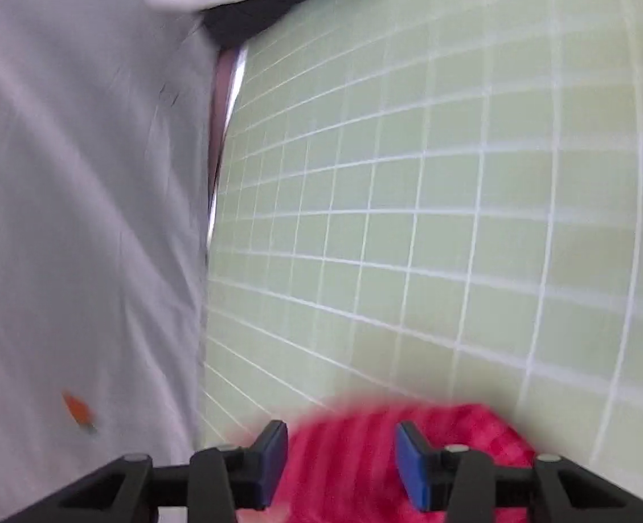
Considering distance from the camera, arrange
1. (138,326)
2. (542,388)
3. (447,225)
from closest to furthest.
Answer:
1. (542,388)
2. (447,225)
3. (138,326)

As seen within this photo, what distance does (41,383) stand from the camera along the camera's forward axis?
439 mm

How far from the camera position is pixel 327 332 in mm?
334

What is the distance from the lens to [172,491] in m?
0.078

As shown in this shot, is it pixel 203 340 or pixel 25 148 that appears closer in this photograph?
pixel 25 148

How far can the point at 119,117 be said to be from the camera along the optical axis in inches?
18.39

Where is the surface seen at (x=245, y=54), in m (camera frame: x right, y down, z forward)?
(-0.106, -0.290, 0.532)

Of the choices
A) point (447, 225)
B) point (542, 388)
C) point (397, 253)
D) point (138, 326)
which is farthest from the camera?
point (138, 326)

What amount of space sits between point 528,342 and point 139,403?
1.687ft

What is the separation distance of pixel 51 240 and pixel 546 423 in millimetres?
524

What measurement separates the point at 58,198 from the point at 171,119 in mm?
173

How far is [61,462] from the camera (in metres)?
0.454

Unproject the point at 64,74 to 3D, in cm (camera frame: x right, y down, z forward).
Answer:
(-31.4, -24.0, 41.3)

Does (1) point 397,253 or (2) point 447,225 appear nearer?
(2) point 447,225

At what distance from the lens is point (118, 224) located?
1.608 ft

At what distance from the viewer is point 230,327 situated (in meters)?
0.490

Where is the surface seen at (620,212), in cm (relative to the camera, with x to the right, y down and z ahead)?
(13.8, -2.8, 16.1)

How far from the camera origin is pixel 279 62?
45.0cm

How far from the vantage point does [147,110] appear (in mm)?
486

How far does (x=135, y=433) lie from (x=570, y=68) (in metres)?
0.628

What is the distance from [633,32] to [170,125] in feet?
1.648

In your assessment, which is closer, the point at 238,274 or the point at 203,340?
the point at 238,274

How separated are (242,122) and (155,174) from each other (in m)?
0.127
